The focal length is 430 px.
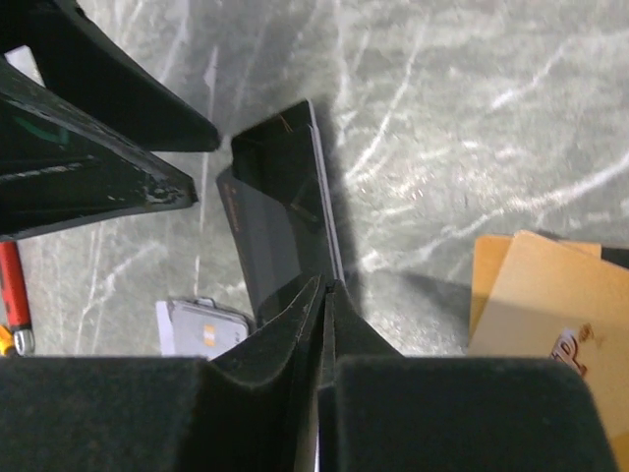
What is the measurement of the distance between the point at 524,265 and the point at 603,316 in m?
0.024

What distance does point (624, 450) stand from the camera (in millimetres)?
107

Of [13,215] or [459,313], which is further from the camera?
[13,215]

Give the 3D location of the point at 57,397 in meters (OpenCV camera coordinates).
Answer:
(-0.019, 0.012, 0.033)

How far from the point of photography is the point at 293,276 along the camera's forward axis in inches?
7.39

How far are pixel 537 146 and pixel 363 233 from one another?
0.235 ft

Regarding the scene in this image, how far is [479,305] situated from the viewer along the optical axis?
0.436ft

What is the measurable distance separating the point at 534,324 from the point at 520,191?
0.132 feet

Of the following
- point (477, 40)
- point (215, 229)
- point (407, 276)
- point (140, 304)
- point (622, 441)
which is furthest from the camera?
point (140, 304)

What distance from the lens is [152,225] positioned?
284 millimetres

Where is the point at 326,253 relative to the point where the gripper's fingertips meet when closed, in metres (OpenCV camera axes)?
(0.001, -0.011, 0.024)

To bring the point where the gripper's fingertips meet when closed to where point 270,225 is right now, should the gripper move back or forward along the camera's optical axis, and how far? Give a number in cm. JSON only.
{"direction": "forward", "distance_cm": 4.6}

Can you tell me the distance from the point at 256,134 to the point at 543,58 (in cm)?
12.1

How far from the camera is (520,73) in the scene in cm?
12.6

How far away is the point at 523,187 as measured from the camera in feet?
0.419

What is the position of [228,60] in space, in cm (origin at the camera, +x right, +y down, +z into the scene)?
(-4.4, -9.0, 22.0)

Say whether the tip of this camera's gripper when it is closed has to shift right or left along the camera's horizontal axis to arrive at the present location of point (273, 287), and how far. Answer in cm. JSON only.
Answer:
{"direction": "left", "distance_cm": 2.2}

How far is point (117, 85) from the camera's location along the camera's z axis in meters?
0.207

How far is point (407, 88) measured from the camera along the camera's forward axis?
0.153m

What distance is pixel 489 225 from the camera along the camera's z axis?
0.136 metres

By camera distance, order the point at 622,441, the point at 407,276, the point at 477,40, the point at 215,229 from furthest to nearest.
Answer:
the point at 215,229, the point at 407,276, the point at 477,40, the point at 622,441

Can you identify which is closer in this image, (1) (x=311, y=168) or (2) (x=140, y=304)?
(1) (x=311, y=168)

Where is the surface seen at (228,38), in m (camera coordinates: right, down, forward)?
(-0.044, -0.100, 0.219)

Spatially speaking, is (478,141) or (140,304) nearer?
(478,141)

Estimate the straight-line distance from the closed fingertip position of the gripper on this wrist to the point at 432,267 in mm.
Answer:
39

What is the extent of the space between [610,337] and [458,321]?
1.87 inches
